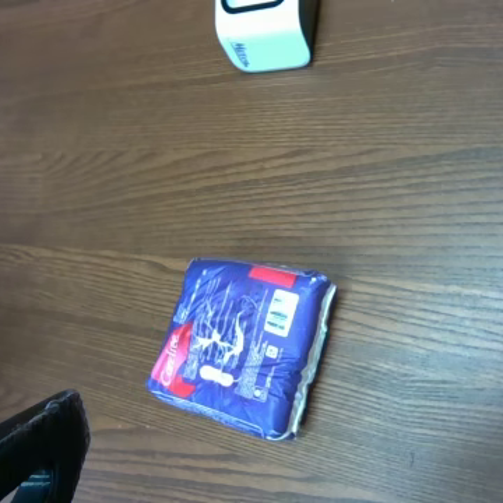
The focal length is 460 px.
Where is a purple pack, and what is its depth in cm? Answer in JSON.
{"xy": [234, 369], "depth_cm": 33.8}
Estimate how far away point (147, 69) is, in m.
0.552
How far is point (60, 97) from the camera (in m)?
0.598
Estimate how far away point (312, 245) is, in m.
0.412
